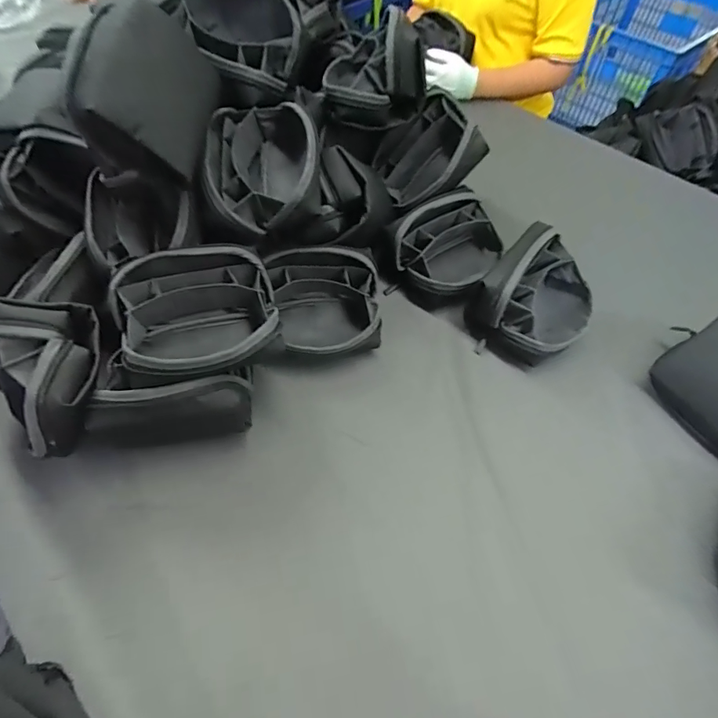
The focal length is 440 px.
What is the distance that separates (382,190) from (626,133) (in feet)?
2.462

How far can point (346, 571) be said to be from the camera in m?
0.499

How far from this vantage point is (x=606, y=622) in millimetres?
449

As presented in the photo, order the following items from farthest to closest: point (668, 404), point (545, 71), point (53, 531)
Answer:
point (545, 71), point (668, 404), point (53, 531)

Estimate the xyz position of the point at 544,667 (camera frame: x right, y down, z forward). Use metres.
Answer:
(0.181, 0.300, 0.427)

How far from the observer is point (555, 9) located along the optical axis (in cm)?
95.8

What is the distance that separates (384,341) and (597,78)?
8.286ft

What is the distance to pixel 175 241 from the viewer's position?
0.533 meters

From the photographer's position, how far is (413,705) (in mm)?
430

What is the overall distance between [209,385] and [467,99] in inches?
38.21

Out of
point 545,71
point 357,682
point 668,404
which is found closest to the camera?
point 357,682

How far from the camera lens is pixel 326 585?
49.4 cm

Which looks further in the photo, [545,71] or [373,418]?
[545,71]

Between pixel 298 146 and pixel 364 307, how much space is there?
0.239 meters

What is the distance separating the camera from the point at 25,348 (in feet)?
1.509

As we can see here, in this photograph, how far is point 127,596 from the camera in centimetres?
46.6

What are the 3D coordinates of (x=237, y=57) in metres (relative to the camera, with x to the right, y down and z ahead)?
(-0.168, -0.418, 0.609)

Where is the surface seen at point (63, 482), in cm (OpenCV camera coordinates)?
(-35.4, 14.8, 52.6)

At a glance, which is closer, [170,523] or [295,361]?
[170,523]

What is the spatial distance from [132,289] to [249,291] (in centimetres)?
13.0

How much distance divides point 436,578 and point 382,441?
16.5 centimetres

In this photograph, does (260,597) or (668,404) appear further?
(668,404)

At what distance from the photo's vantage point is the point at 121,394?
459mm
